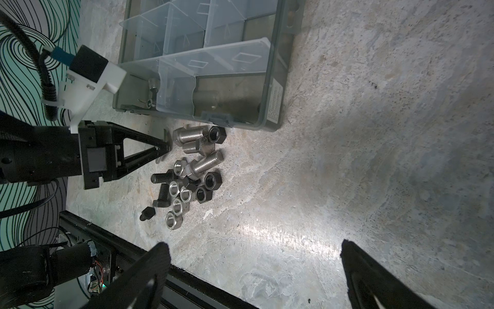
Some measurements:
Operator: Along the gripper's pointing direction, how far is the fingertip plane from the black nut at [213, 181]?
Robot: About 121 mm.
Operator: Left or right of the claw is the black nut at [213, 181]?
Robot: left
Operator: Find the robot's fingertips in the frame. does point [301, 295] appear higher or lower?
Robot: Lower.
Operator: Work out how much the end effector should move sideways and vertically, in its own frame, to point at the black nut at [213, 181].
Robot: 47 mm to the left, then 44 mm down.
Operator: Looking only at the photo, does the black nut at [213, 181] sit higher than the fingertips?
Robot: Yes.
